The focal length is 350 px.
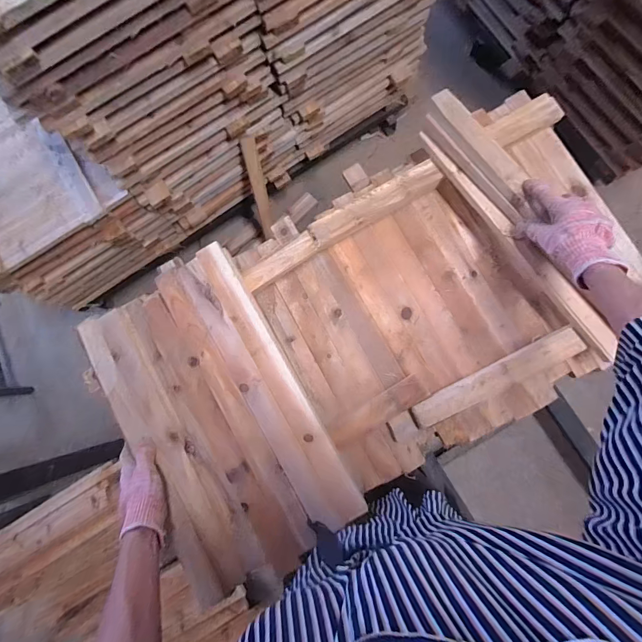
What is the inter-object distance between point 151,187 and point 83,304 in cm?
60.8

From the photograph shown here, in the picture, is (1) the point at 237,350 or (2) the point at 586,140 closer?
(1) the point at 237,350

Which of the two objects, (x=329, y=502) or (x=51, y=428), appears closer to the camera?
(x=329, y=502)

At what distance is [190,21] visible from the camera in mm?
704

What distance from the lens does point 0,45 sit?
22.46 inches

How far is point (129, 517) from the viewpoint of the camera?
0.494 metres

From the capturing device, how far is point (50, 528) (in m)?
0.935

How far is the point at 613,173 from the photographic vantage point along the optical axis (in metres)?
1.210

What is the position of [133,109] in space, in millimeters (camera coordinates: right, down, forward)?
(-432, -486, 808)

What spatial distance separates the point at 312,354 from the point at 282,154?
0.849 m

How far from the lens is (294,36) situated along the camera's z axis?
835mm

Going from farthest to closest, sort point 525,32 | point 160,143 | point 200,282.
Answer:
point 525,32
point 160,143
point 200,282

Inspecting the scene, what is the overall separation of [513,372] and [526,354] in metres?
0.039

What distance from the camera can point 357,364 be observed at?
63.3 centimetres

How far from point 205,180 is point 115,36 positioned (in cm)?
45.3

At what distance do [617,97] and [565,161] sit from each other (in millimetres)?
725

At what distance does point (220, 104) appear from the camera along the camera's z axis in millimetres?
897

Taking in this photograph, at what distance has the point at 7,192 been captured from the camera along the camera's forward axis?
103.9 centimetres

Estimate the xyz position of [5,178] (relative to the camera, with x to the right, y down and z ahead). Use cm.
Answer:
(-93.6, -42.4, 104.5)

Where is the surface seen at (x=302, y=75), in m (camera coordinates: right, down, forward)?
(-0.050, -0.660, 0.948)

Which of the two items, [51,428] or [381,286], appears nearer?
[381,286]

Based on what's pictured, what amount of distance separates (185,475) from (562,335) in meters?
0.652

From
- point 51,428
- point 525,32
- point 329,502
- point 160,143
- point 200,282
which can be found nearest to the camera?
point 329,502
